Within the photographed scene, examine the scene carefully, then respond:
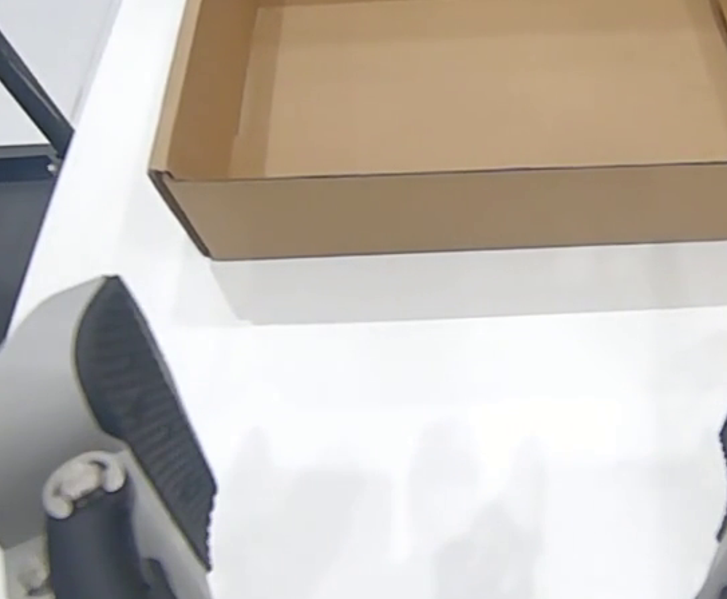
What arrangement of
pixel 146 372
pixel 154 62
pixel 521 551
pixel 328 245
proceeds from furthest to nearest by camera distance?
pixel 154 62 > pixel 328 245 > pixel 521 551 > pixel 146 372

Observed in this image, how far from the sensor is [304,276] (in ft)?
1.014

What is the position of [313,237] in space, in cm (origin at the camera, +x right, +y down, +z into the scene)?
(-2.2, -2.9, 29.7)

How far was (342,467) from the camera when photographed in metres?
0.268

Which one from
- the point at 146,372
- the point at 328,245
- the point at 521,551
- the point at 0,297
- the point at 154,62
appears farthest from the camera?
the point at 0,297

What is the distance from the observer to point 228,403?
0.286 metres

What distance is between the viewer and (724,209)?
0.274 metres

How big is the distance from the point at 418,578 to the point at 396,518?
0.024m

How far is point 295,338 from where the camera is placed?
29.6cm

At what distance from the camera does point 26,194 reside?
20.41 inches

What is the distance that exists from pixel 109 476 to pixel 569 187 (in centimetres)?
22.4

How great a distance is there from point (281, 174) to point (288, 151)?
0.049ft

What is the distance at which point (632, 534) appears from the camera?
245mm

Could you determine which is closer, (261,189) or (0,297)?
(261,189)

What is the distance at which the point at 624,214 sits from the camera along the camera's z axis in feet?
0.914

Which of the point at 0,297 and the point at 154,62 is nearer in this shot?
the point at 154,62

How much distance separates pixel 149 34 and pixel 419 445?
29.8 cm

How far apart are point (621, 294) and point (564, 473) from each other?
0.089 meters

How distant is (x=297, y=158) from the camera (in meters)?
0.339

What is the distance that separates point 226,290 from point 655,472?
0.678ft

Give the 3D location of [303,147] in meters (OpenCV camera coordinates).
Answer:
(-0.031, -0.080, 0.342)

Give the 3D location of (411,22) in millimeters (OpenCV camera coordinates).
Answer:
(29, -166, 380)
